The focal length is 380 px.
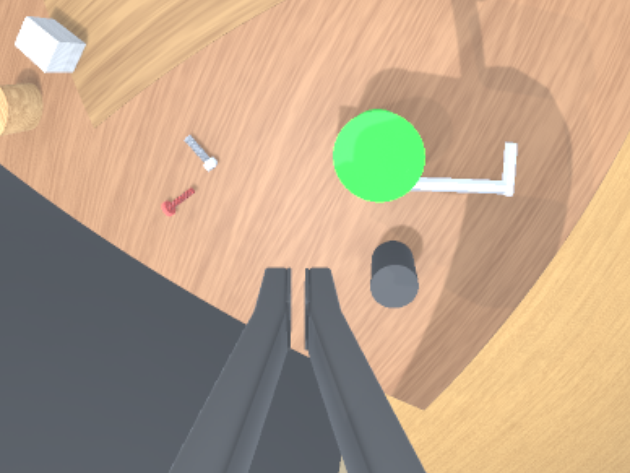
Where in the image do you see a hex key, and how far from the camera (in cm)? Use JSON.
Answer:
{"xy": [476, 184], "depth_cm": 22.6}

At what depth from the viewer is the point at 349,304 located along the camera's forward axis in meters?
0.278

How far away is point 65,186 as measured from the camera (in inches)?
11.18

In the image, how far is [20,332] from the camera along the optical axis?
343 mm

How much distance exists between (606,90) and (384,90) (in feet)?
0.526

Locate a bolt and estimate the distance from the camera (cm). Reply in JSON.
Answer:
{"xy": [202, 153], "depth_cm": 24.8}

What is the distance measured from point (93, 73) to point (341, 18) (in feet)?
0.640

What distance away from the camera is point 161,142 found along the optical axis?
25.7 centimetres

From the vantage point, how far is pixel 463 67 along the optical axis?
0.686 ft

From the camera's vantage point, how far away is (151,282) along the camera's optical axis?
55.1 cm

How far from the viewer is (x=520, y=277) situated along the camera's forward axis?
0.249m

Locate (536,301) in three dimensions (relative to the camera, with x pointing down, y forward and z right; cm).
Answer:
(20.3, 103.4, 69.2)

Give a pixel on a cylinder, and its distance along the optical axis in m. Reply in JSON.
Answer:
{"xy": [393, 275], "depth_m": 0.220}

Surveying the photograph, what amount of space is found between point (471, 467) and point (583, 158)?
160.2 cm

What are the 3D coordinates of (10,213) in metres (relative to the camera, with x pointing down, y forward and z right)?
(-0.037, 0.484, -0.502)

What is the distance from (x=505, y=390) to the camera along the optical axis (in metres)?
1.163
